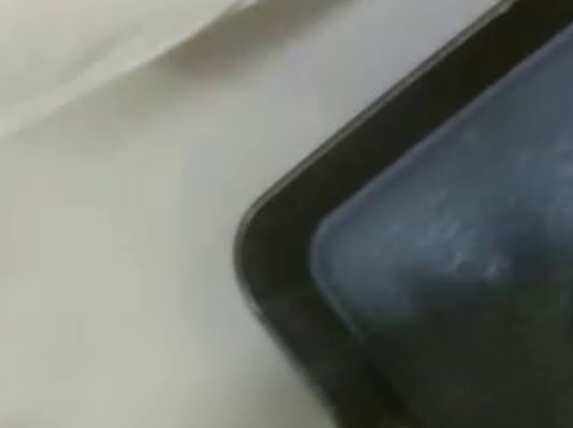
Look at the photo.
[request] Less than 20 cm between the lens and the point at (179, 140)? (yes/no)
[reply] no
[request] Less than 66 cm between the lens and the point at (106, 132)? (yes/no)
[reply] yes
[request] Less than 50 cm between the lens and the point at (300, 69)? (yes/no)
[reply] yes
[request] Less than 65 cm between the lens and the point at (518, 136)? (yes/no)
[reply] yes
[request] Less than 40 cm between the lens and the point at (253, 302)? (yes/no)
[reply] yes
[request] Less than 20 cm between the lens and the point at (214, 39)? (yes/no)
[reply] no
